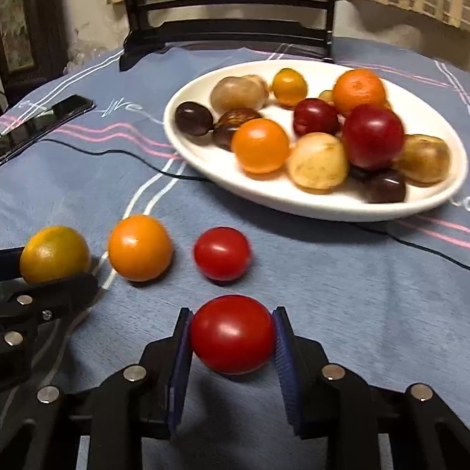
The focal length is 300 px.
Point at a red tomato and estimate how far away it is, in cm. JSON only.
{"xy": [232, 335], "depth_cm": 10.0}
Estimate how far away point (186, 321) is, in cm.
10.7
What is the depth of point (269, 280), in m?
0.158
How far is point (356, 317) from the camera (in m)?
0.139
